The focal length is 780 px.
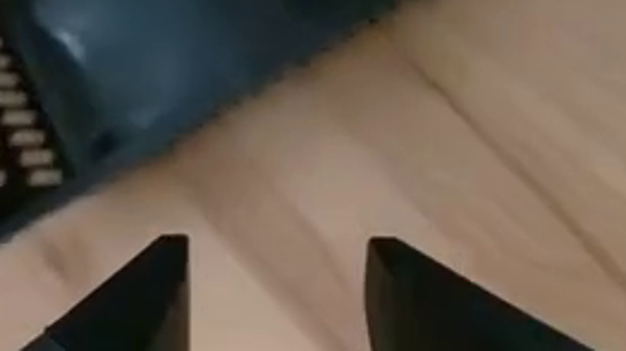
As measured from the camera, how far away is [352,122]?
0.222 metres

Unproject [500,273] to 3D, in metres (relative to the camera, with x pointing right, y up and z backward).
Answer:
(0.048, -0.025, -0.212)

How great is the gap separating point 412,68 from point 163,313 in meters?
0.153

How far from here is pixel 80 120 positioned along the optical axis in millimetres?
238

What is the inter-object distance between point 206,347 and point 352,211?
0.192 ft

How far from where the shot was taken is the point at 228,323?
0.742 ft

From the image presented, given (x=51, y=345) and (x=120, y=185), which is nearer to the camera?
(x=51, y=345)

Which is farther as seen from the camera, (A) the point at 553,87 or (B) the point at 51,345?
(A) the point at 553,87

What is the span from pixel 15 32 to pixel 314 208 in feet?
0.377

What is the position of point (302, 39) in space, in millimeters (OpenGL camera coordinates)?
(-4, 40, -225)

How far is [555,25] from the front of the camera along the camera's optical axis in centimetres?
21.3

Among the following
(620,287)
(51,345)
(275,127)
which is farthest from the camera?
(275,127)

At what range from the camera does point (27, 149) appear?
22.0 centimetres

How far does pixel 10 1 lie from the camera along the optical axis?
0.806ft

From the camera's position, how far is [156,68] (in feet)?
0.769

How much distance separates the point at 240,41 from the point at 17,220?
85 millimetres

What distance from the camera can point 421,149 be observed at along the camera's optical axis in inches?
8.59

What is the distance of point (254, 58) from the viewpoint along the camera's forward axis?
0.748 ft

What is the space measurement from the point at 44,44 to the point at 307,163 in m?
0.096

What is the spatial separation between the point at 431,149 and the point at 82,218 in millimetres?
108

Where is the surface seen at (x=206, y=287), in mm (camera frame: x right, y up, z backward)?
(-32, -33, -228)

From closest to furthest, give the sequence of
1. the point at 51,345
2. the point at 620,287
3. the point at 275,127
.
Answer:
the point at 51,345 < the point at 620,287 < the point at 275,127
